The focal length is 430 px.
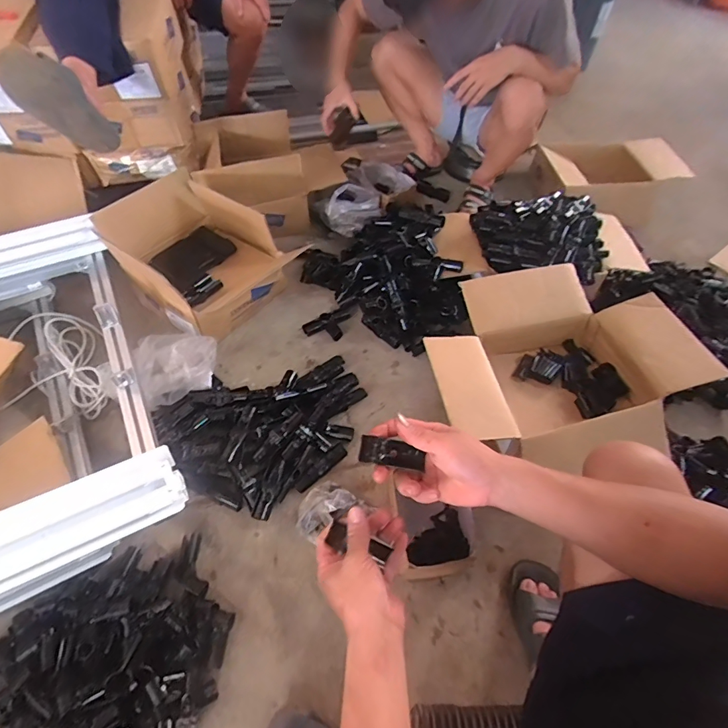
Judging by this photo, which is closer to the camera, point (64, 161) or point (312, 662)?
point (312, 662)

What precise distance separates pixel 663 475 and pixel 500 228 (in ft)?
2.633

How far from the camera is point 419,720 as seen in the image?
0.540 meters

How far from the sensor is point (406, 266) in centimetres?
117.6

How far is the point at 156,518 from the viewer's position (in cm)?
70.0

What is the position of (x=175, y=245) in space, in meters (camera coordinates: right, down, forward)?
(-0.524, -0.329, 1.203)

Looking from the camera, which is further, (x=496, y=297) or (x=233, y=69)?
(x=233, y=69)

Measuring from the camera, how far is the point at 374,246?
119.6 centimetres

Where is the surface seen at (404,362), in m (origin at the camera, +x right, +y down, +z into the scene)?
(0.104, -0.004, 1.107)

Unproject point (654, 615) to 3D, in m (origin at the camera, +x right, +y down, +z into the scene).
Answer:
(0.312, 0.270, 0.465)

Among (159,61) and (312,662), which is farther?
(159,61)

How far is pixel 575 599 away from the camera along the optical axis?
54.1 cm

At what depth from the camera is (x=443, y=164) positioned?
1802 mm

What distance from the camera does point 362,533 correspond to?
48.9 centimetres

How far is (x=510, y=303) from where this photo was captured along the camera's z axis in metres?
1.100

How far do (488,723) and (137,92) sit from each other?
1.497 meters

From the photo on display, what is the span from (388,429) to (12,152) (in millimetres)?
1397

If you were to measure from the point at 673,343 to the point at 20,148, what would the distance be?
1.761 metres

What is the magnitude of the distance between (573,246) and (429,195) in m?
0.627

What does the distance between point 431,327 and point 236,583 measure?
0.751 m

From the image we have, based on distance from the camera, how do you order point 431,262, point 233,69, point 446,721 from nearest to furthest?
1. point 446,721
2. point 431,262
3. point 233,69

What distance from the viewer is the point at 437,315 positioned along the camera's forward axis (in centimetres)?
114.8

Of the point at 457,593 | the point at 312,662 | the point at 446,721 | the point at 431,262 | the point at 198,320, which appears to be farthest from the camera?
the point at 431,262
